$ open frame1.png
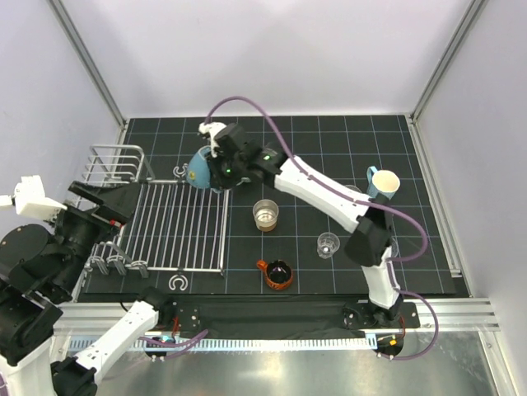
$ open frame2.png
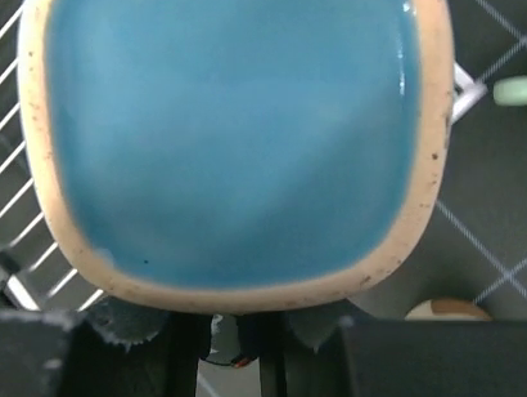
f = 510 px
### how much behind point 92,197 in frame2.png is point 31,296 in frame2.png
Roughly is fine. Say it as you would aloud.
Twenty-seven centimetres

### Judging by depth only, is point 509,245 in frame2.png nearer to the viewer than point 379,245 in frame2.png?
No

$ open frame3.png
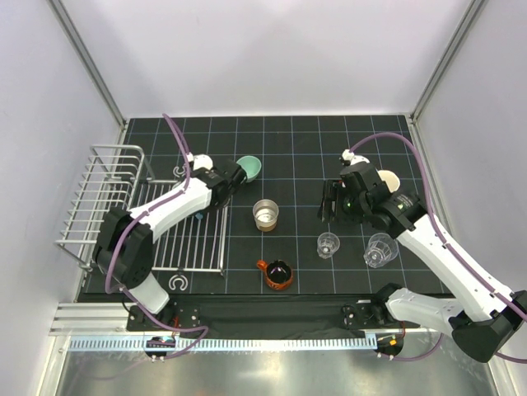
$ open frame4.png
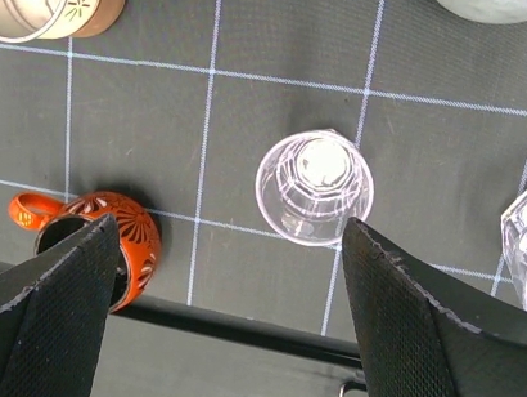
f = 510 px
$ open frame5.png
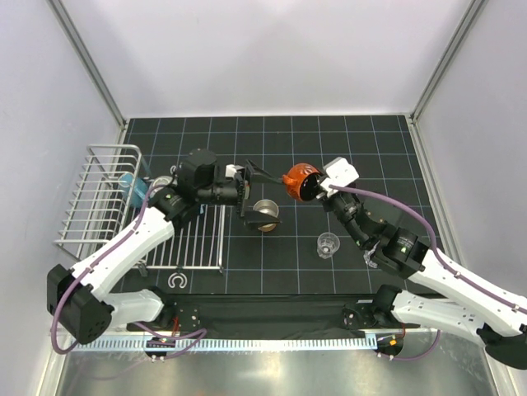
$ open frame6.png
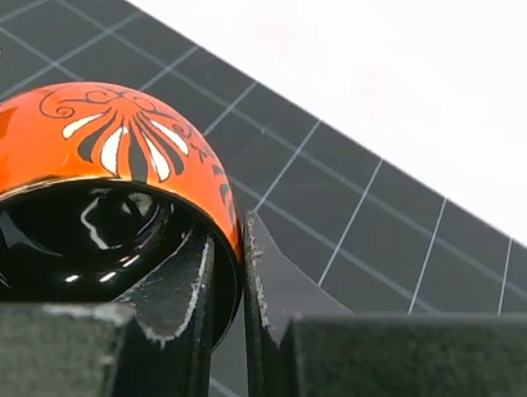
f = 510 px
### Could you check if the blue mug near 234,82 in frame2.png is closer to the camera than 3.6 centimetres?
No

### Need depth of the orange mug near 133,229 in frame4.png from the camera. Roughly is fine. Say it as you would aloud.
Thirty-four centimetres

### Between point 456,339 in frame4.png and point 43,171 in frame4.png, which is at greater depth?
Point 43,171 in frame4.png

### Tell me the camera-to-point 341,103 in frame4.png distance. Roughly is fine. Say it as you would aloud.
Thirty-three centimetres

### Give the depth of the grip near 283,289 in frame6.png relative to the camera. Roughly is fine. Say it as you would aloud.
Nine centimetres

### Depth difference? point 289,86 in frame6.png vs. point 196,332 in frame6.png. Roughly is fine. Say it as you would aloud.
Sixty-six centimetres

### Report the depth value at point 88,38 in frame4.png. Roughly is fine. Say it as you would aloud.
Thirty-five centimetres

